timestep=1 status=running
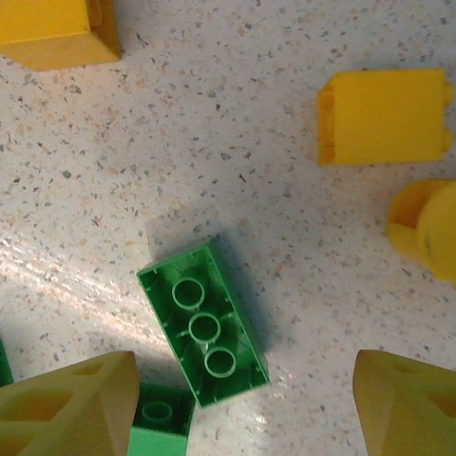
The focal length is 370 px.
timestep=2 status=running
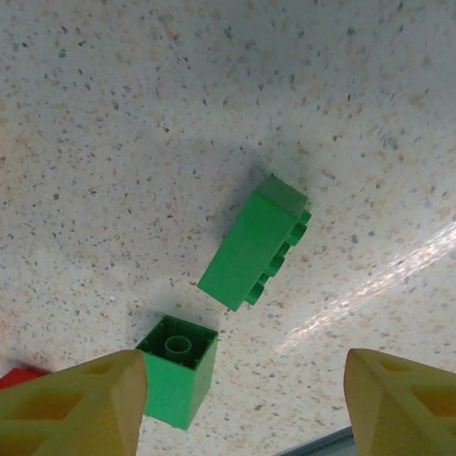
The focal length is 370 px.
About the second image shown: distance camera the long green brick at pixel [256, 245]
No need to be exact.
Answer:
Approx. 14 cm
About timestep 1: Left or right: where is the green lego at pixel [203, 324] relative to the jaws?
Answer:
Left
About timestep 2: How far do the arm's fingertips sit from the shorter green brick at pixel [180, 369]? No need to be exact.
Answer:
Approx. 9 cm
